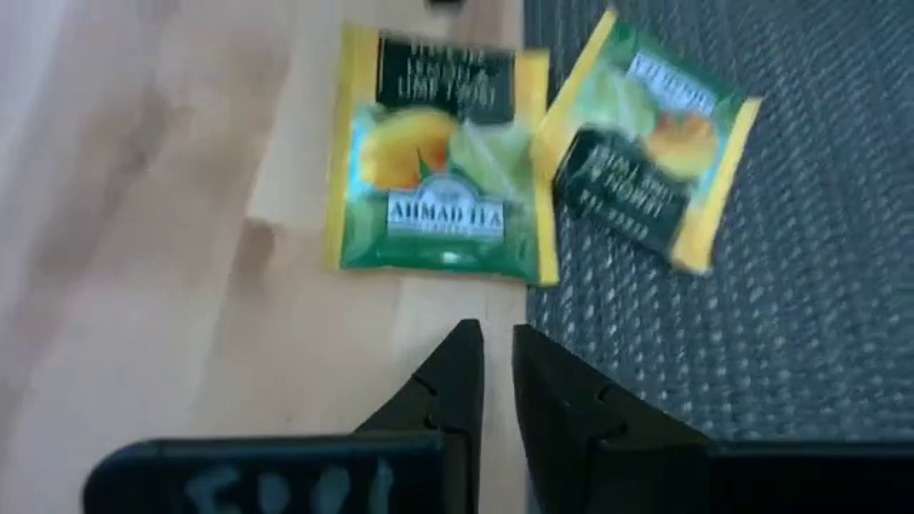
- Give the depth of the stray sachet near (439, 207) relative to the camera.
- 5.1 in
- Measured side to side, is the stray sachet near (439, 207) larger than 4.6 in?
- No
